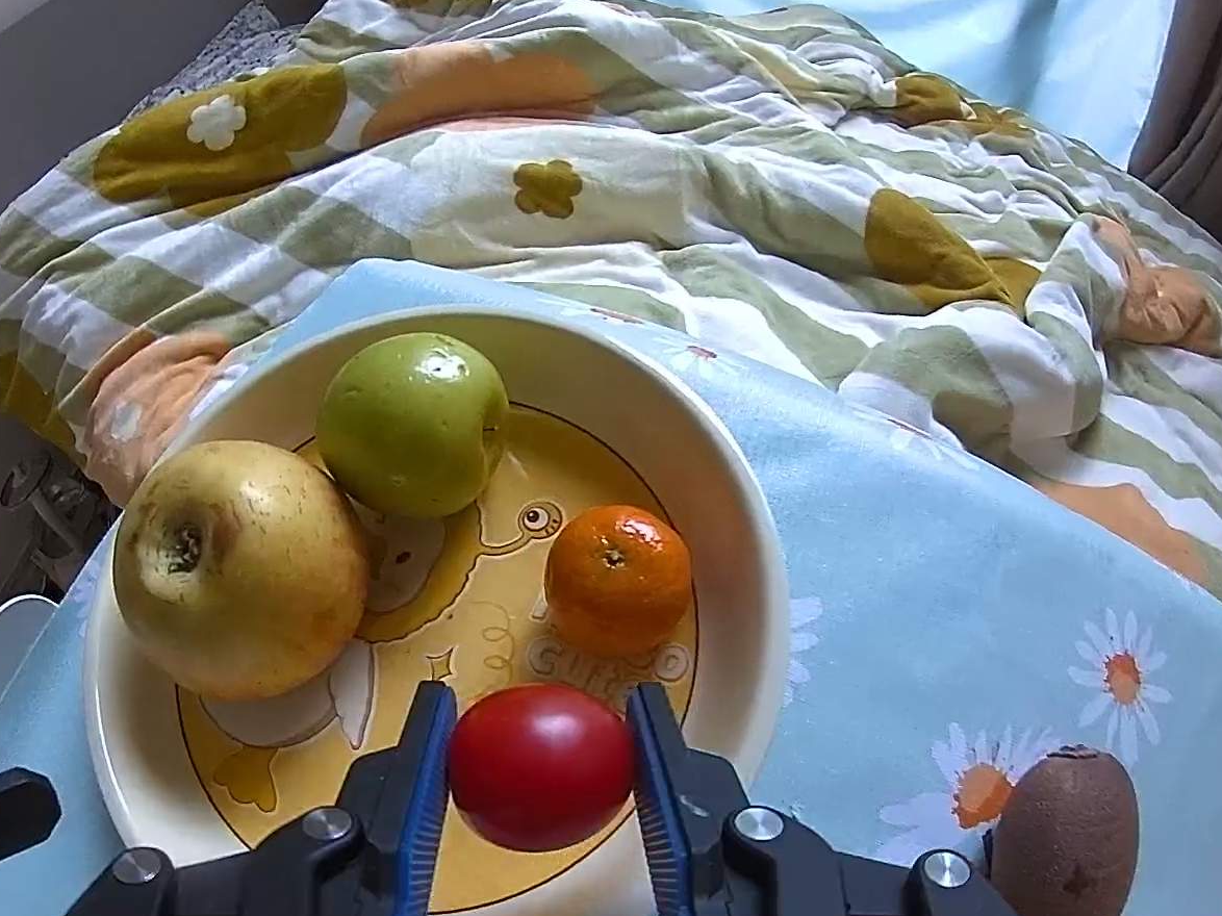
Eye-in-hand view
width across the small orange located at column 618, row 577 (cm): 3.6
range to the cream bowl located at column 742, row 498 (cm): 15.5
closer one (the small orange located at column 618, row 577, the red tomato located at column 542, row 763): red tomato
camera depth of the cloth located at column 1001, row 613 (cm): 16.4
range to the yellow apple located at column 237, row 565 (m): 0.134
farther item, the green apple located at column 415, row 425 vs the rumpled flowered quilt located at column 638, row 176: rumpled flowered quilt
